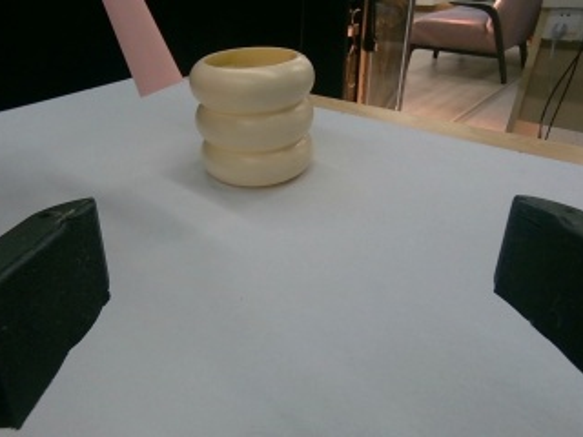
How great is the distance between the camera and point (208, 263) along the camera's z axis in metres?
0.261

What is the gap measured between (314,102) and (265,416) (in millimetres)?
498

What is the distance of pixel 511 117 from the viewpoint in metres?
1.442

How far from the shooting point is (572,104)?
4.278ft

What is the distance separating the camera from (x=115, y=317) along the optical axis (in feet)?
0.724

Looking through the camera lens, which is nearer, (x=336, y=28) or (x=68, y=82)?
(x=68, y=82)

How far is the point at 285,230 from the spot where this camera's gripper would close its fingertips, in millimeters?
178

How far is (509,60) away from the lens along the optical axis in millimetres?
3417

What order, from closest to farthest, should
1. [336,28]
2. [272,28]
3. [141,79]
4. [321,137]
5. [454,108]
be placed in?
[141,79] → [321,137] → [272,28] → [336,28] → [454,108]

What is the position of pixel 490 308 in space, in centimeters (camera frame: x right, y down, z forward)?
(11.0, 5.0, 22.3)

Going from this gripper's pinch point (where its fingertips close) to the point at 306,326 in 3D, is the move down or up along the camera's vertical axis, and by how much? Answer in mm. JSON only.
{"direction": "down", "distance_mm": 52}

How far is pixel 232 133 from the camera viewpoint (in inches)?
12.25

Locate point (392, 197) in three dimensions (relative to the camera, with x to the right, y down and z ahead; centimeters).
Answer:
(8.1, -1.7, 32.5)

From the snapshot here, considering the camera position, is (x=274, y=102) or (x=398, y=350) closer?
(x=398, y=350)

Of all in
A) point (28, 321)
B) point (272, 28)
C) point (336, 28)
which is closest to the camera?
point (28, 321)

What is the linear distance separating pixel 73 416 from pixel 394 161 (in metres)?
0.321

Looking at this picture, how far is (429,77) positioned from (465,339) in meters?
3.356

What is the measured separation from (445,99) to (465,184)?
2.646 metres

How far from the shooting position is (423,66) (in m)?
3.485

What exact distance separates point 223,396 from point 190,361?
0.088 feet

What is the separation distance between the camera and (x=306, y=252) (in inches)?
10.57

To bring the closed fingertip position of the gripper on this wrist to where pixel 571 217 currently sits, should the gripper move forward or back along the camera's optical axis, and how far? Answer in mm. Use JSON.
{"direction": "back", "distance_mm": 35}

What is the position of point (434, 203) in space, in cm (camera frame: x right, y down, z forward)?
(11.2, -1.2, 31.8)

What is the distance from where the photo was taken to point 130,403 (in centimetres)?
17.8

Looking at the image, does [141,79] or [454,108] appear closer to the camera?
[141,79]

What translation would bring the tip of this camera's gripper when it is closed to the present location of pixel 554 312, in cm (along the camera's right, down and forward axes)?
(4.8, 1.2, -3.4)

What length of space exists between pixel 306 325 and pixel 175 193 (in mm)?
182
